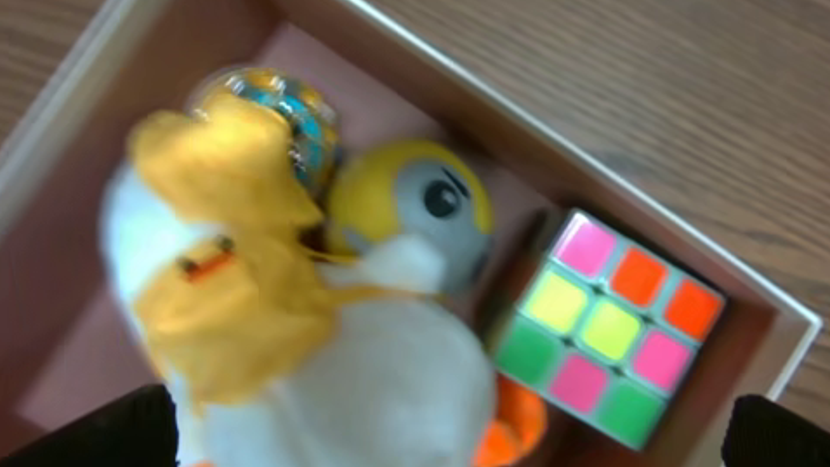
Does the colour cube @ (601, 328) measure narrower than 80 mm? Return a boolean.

true

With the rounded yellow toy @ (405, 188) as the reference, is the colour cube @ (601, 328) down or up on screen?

down

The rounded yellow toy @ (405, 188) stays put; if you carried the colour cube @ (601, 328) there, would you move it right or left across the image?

left

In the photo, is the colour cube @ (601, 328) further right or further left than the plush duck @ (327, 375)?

right

